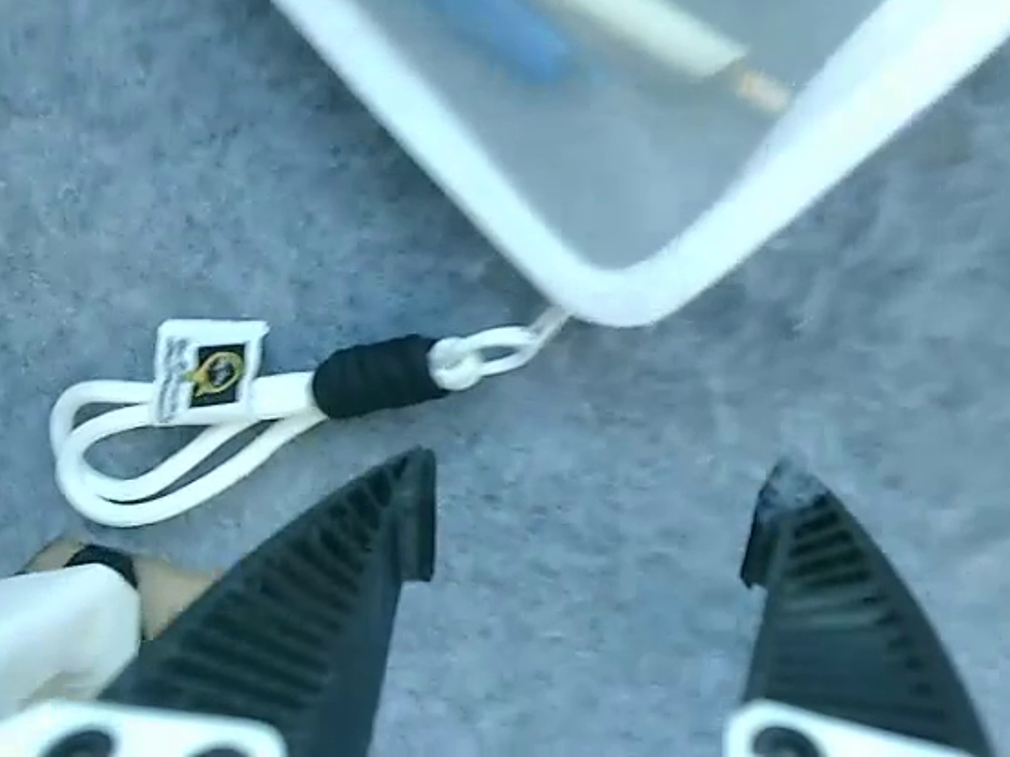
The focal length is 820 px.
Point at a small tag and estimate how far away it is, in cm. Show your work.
Location: (205, 356)
Opposite edges: (207, 421), (211, 321)
Span in the image = √((211 - 207)² + (421 - 321)²) = 100 px
Actual span ≈ 2.6 cm
Depth = focal length · actual span / span in the image = 820 · 2.6 / 100 = 21.3 cm
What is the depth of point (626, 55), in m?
0.190
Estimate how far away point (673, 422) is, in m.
0.197
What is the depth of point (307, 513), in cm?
11.2
